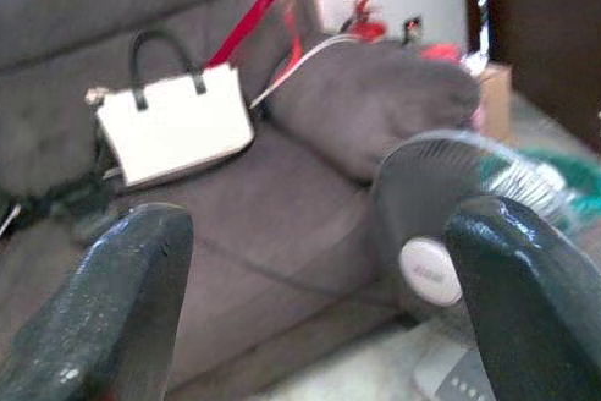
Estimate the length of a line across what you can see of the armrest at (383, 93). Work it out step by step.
Physical span: about 29.8 cm
Opposite edges: (303, 141), (439, 62)
Span in the image = sqrt((439 - 303)^2 + (141 - 62)^2) = 157 px
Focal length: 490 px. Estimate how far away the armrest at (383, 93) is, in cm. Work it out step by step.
Distance = focal length * physical span / span in the image = 490 * 29.8 / 157 = 93.0 cm
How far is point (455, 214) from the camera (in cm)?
10.2
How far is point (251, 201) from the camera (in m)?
0.886
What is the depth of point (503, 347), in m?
0.082
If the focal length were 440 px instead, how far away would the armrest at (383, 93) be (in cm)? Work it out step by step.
Distance = focal length * physical span / span in the image = 440 * 29.8 / 157 = 83.5 cm
